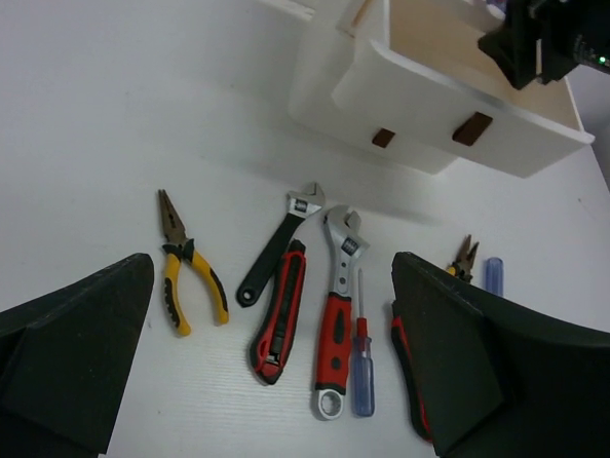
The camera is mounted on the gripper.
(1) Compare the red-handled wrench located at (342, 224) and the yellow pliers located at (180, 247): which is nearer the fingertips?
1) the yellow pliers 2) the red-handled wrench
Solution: 1)
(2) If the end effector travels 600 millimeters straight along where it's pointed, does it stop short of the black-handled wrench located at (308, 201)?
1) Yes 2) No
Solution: 2)
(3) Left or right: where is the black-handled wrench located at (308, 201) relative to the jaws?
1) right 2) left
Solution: 1)
